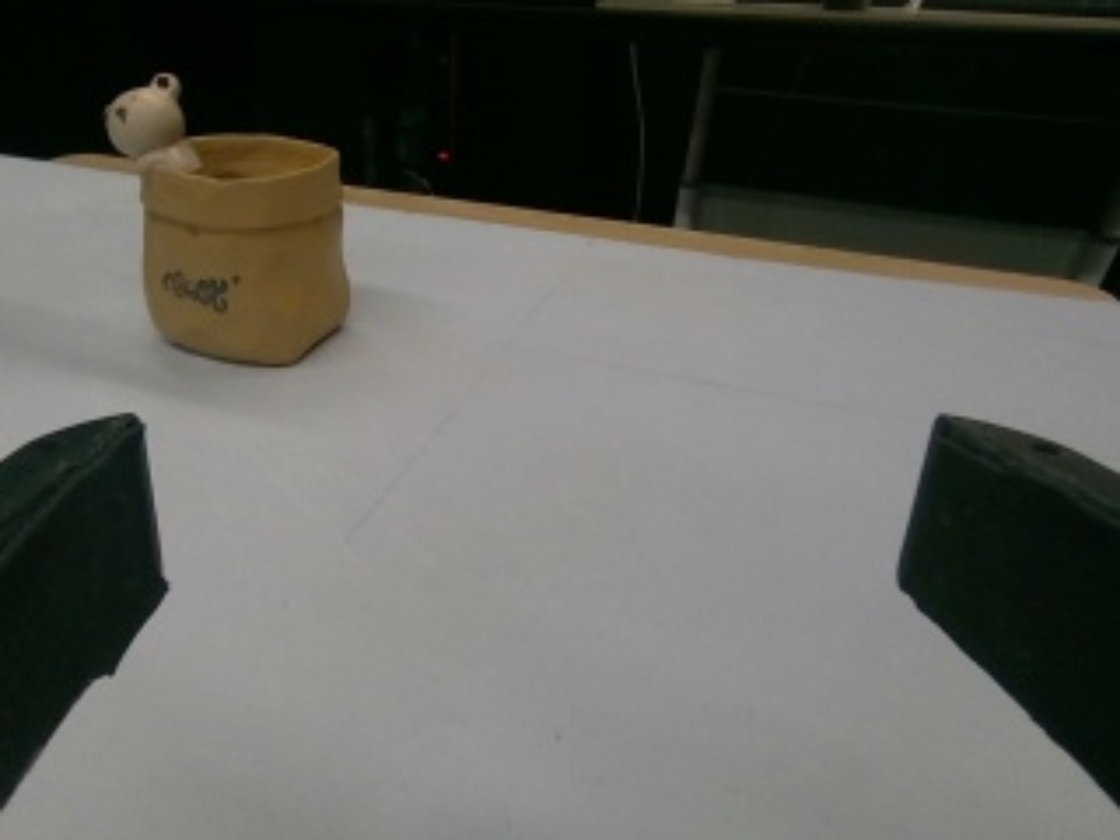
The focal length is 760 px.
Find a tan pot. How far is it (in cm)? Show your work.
Pixel: (239, 267)
Edges: (145, 250), (341, 250)
Size in pixels = 341 - 145 = 196 px
True size ≈ 7.7 cm
Distance = focal length * true size / size in pixels = 760 * 7.7 / 196 = 29.9 cm
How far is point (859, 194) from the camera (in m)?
1.569
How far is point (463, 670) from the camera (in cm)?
18.4
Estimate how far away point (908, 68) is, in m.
1.445
